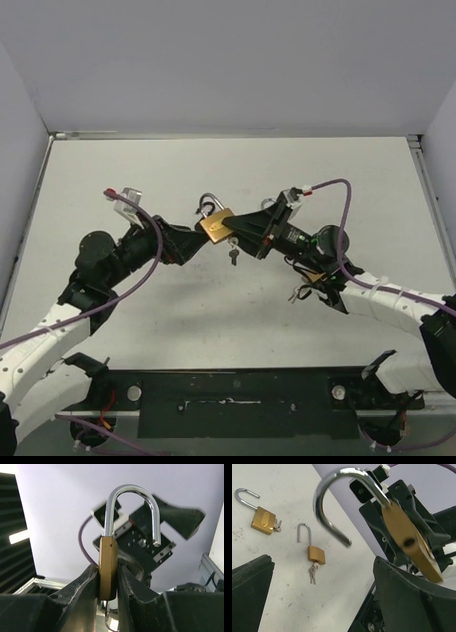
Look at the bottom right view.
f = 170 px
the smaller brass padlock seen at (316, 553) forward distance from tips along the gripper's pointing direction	19.8 centimeters
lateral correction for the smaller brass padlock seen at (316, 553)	2.9 centimeters to the left
